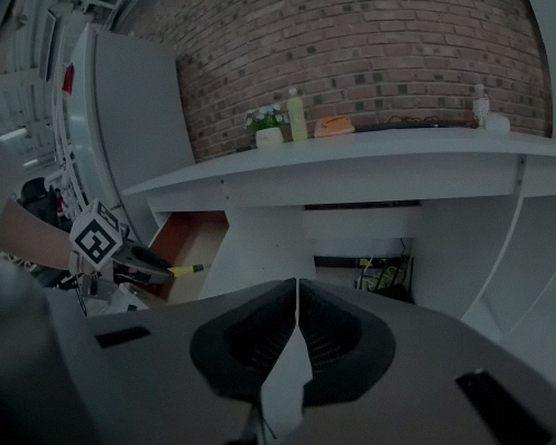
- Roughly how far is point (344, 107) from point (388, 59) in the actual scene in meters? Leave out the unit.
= 0.293
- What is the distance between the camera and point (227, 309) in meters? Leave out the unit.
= 0.077
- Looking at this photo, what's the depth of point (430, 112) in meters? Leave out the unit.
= 0.436
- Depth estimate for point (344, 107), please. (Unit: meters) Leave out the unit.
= 0.577
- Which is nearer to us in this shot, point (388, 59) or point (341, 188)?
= point (341, 188)
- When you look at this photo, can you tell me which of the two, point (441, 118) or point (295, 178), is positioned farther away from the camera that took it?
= point (441, 118)
